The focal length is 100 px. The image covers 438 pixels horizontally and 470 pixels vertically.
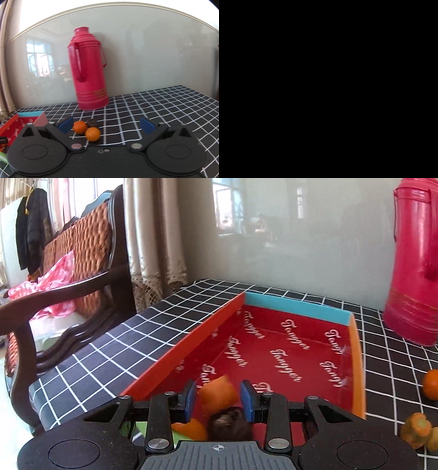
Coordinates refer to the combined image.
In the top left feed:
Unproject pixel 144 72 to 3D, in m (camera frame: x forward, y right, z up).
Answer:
(0.544, 0.210, 0.119)

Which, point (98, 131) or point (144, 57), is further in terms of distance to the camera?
point (144, 57)

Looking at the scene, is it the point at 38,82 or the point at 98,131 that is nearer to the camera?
the point at 98,131

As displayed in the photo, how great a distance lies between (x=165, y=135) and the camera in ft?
0.241

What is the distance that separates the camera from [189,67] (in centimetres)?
53.7

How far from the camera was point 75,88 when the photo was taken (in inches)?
17.24

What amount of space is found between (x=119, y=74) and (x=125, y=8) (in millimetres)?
408

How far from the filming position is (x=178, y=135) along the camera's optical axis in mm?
61

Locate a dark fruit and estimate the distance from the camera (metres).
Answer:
(92, 122), 0.295 metres

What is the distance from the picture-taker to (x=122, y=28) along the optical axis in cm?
47.5

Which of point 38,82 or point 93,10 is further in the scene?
point 38,82

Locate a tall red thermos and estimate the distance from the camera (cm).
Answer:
(89, 71), 38.9 cm

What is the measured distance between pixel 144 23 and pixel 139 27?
1.90 inches

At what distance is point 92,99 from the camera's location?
16.58 inches

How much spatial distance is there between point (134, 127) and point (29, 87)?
2.226 ft

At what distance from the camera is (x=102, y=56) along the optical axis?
48.5 cm

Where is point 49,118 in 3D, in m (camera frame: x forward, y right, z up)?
(0.392, -0.255, -0.114)

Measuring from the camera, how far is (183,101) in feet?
1.158

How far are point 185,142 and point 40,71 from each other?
0.688 meters
